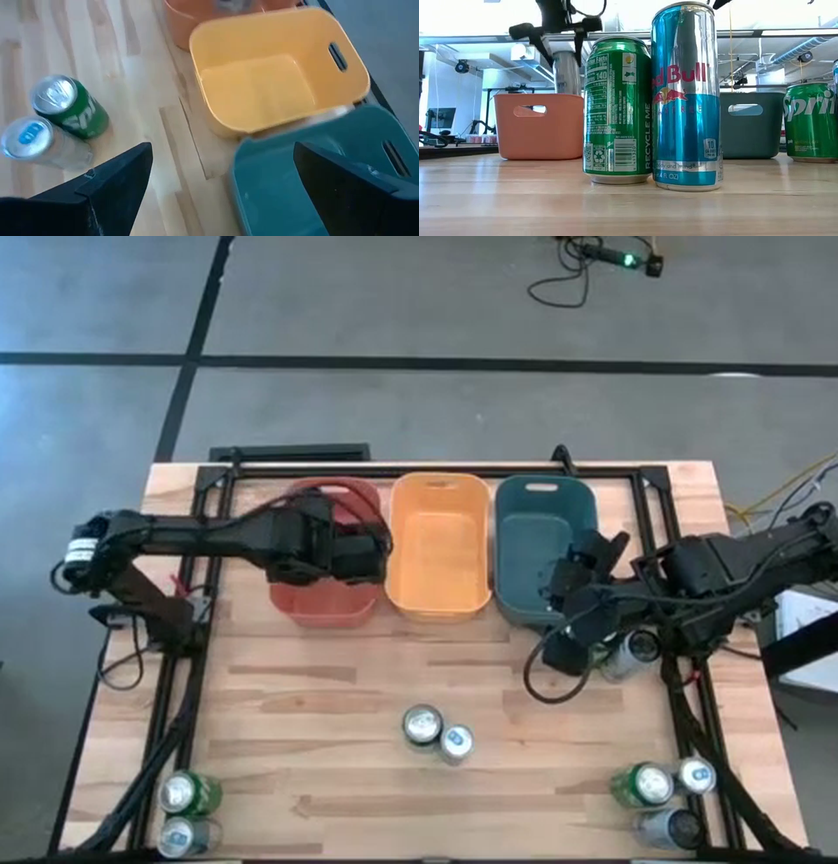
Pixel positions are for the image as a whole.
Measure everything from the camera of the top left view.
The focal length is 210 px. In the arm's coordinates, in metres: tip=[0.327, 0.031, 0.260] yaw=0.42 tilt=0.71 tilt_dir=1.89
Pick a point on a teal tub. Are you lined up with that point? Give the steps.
Teal tub: at (278, 180)
Spot straight below the gripper: (201, 182)
Error right in the picture ≈ 0.139 m
Error up in the picture ≈ 0.004 m
Picture right, in the arm's axes = (cos(yaw), sin(yaw)) = (cos(0.42), sin(0.42)) = (0.913, 0.408)
Picture up, in the arm's axes = (-sin(yaw), cos(yaw)) = (-0.408, 0.913)
Move = error right × picture right + error up × picture up = 0.139 × (0.913, 0.408) + 0.004 × (-0.408, 0.913) = (0.125, 0.060) m
Goal = tip + move = (0.327, 0.031) + (0.125, 0.060) = (0.452, 0.091) m
Distance to move = √(0.125² + 0.060²) = 0.139 m
Lined up (within 0.02 m)? 0.139 ≥ 0.02, so no
